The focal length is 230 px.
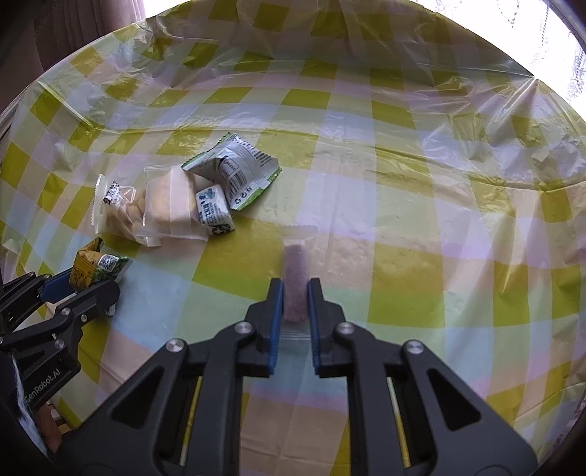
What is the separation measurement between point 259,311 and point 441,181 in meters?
0.195

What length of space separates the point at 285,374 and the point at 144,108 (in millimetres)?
394

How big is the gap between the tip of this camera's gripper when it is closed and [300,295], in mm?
14

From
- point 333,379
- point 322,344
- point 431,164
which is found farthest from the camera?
point 431,164

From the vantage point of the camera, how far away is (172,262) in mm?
138

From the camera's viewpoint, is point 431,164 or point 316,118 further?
point 316,118

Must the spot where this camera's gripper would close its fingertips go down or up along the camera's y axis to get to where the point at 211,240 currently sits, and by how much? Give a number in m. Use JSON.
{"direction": "up", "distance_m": 0.028}

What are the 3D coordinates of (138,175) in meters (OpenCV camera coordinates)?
(-0.162, -0.054, 0.185)

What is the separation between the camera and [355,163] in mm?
188

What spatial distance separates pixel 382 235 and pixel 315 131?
0.418 ft

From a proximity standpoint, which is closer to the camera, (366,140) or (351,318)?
(351,318)

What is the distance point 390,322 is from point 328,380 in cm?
5.0

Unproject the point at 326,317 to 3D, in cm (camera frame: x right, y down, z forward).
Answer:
(1.2, 3.7, 8.7)

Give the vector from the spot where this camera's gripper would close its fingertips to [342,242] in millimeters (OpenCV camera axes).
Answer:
(29, -27, 18)

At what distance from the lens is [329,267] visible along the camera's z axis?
0.453 ft

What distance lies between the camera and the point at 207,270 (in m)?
0.137

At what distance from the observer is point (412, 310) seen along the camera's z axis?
0.122m

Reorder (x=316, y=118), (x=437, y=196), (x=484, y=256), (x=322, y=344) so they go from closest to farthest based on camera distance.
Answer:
1. (x=322, y=344)
2. (x=484, y=256)
3. (x=437, y=196)
4. (x=316, y=118)

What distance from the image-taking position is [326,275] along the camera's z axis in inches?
5.34

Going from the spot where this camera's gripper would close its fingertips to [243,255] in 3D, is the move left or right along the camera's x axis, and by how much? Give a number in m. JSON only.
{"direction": "left", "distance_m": 0.035}

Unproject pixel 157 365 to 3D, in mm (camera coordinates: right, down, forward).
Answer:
(-46, 45, 53)

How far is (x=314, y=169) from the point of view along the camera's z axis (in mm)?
182

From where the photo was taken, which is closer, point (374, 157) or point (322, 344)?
point (322, 344)

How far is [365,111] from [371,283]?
20.9 cm

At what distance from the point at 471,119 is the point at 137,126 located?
0.471 metres

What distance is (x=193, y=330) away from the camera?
116 millimetres

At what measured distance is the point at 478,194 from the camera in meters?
0.171
